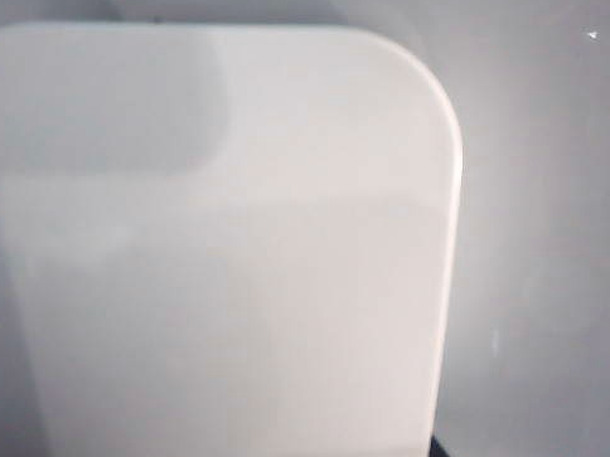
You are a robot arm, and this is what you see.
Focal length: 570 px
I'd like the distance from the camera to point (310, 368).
7.4cm
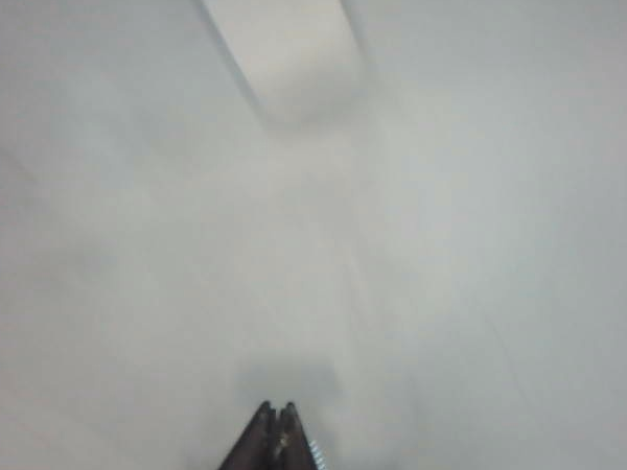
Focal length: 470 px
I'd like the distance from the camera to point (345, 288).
36.0cm
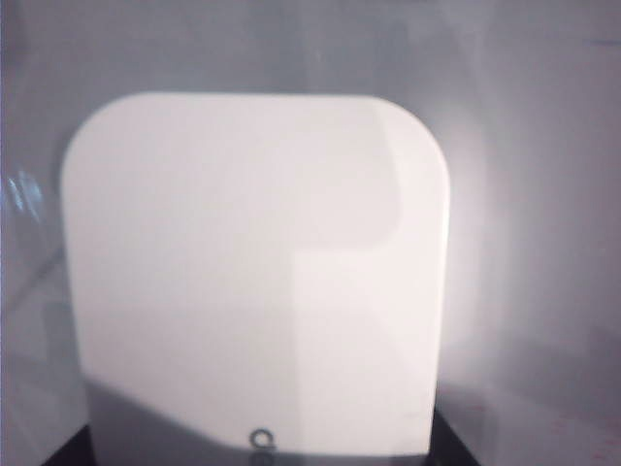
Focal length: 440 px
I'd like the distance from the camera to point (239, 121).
6.5cm
